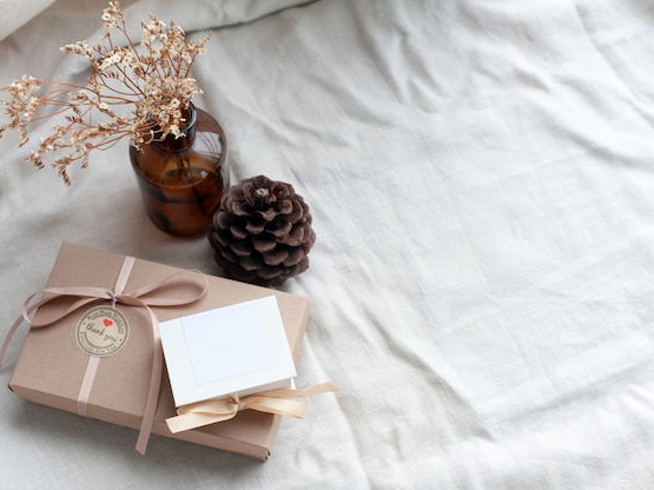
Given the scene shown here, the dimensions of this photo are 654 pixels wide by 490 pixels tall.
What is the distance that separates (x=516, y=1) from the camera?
3.61 feet

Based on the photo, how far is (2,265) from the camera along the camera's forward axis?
95 cm

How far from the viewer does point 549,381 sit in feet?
3.01

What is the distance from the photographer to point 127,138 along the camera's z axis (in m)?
1.02

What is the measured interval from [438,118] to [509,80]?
12cm

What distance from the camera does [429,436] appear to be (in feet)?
2.93

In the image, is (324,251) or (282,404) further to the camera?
(324,251)

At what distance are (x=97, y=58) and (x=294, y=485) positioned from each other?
2.00 ft

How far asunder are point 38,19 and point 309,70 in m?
0.36

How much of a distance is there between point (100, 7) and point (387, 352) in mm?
577

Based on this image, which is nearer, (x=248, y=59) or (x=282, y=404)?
(x=282, y=404)

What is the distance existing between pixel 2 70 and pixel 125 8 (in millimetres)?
173

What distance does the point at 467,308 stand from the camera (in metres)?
0.95

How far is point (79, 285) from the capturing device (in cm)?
88

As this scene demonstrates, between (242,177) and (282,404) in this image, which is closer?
(282,404)

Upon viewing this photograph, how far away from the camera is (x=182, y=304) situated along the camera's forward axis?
87 cm

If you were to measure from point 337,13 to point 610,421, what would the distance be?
623 mm

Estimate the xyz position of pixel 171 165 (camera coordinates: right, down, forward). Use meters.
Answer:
(-0.17, -0.09, 0.88)

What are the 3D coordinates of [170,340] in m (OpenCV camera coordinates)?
(-0.16, 0.10, 0.83)

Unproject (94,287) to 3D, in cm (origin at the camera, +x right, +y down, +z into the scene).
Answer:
(-25, 5, 87)

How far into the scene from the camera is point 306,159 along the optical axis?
101cm
